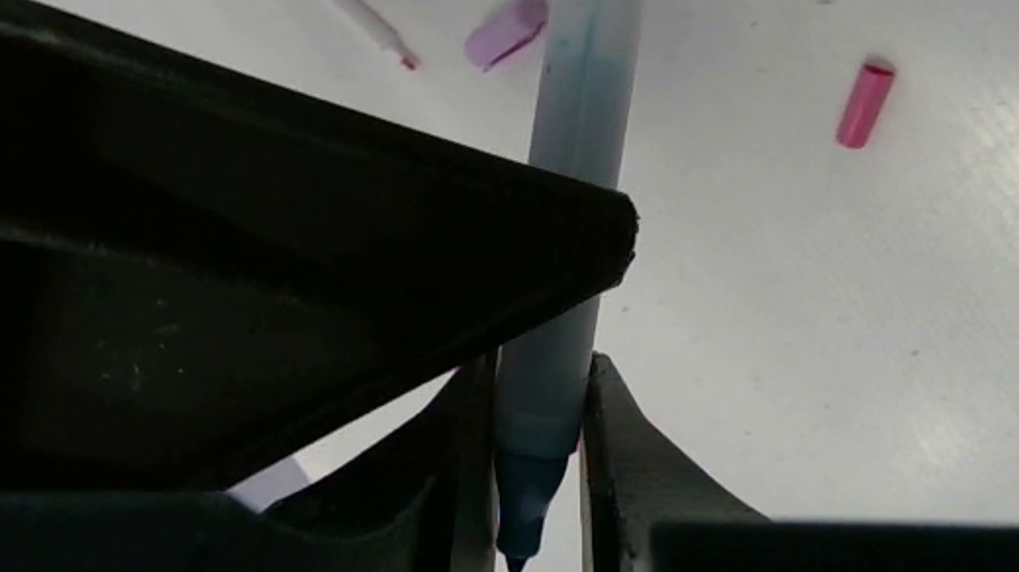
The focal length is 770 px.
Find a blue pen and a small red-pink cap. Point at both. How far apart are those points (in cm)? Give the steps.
Blue pen: pixel (594, 8), depth ≈ 12.9 cm
Small red-pink cap: pixel (874, 81), depth ≈ 28.6 cm
Gap in the image plane ≈ 11.2 cm
Depth gap = 28.6 - 12.9 = 15.7 cm
Distance = √(gap in the image plane² + depth gap²) = √(11.2² + 15.7²) = 19.3 cm
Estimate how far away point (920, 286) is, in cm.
31.3
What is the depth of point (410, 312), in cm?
10.1
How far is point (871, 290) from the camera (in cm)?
32.5
